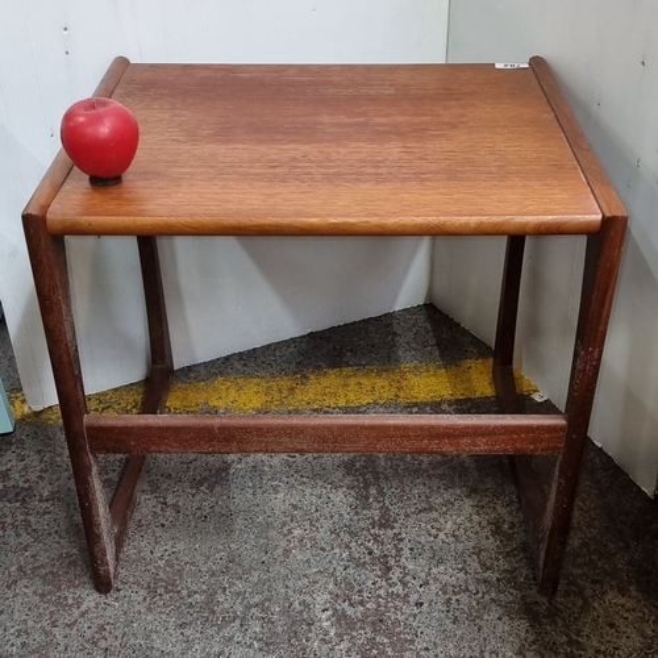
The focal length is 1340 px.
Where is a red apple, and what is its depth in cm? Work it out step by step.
Position in the image: (100, 138)
Opposite edges: (86, 99), (116, 182)
Apparent span = √((116 − 86)² + (182 − 99)²) = 88 px
True span ≈ 8.1 cm
Distance = focal length × true span ÷ apparent span = 1340 × 8.1 ÷ 88 = 123.3 cm
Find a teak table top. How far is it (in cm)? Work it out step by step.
Position in the image: (336, 155)
Opposite edges: (71, 171), (573, 155)
Apparent span = √((573 − 71)² + (171 − 155)²) = 502 px
True span ≈ 49.8 cm
Distance = focal length × true span ÷ apparent span = 1340 × 49.8 ÷ 502 = 132.9 cm
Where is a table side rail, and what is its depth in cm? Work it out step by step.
Position in the image: (325, 434)
Opposite edges: (88, 434), (562, 434)
Apparent span = 562 − 88 = 474 px
True span ≈ 47.8 cm
Distance = focal length × true span ÷ apparent span = 1340 × 47.8 ÷ 474 = 135.1 cm
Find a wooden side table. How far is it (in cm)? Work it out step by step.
Position in the image: (333, 190)
Opposite edges: (38, 274), (623, 221)
Apparent span = √((623 − 38)² + (274 − 221)²) = 587 px
True span ≈ 58.9 cm
Distance = focal length × true span ÷ apparent span = 1340 × 58.9 ÷ 587 = 134.5 cm
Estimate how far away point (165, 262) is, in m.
1.756
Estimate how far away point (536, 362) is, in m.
1.784
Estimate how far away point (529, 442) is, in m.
1.354
